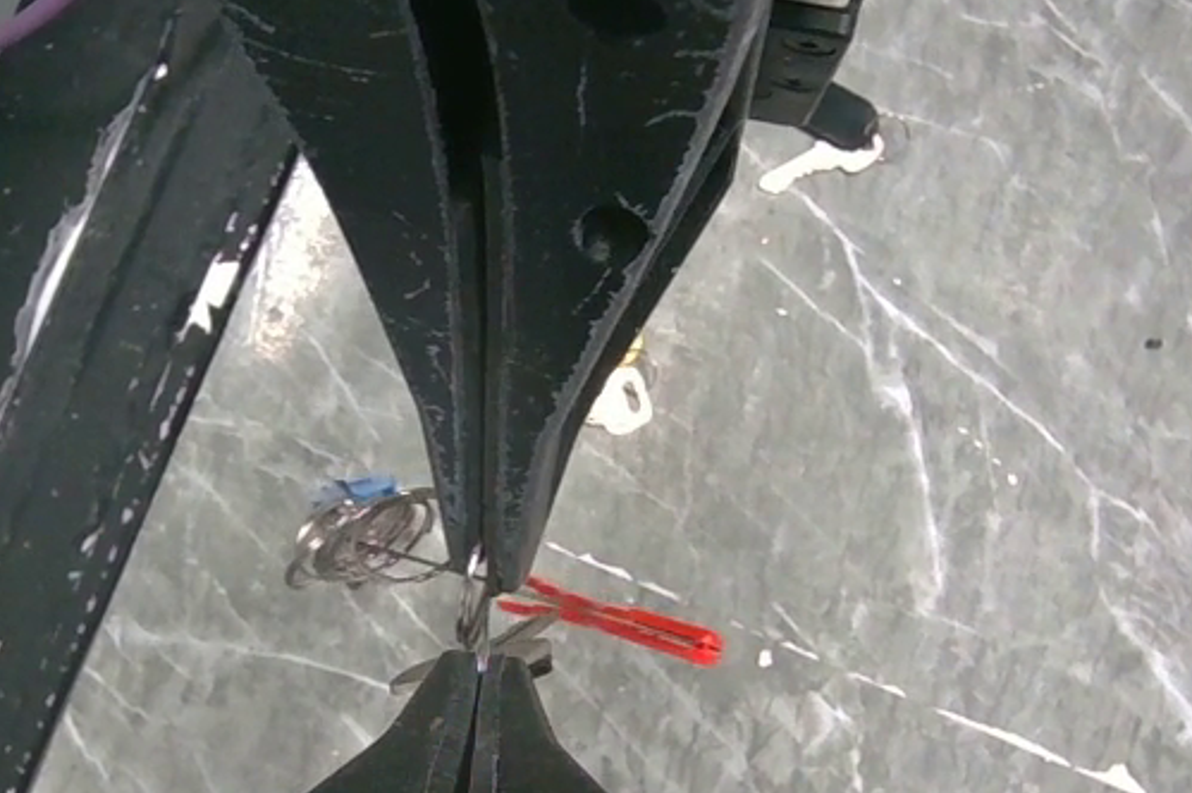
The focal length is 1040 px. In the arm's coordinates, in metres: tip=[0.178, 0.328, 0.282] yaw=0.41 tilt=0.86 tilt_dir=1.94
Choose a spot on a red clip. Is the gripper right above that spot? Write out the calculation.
Red clip: at (681, 638)
Going straight down, the gripper lands at: (478, 588)
Offset right in the image ~ 0.084 m
Offset up in the image ~ -0.021 m
Image right, in the arm's axes = (cos(yaw), sin(yaw)) = (cos(0.41), sin(0.41)) = (0.917, 0.399)
Image up, in the arm's axes = (-sin(yaw), cos(yaw)) = (-0.399, 0.917)
Move = offset right * image right + offset up * image up = 0.084 * (0.917, 0.399) + (-0.021) * (-0.399, 0.917) = (0.085, 0.014) m
Target = tip + move = (0.178, 0.328) + (0.085, 0.014) = (0.263, 0.342) m
Distance to move = sqrt(0.085**2 + 0.014**2) = 0.086 m
Lined up (within 0.02 m)? 0.086 >= 0.02, so no
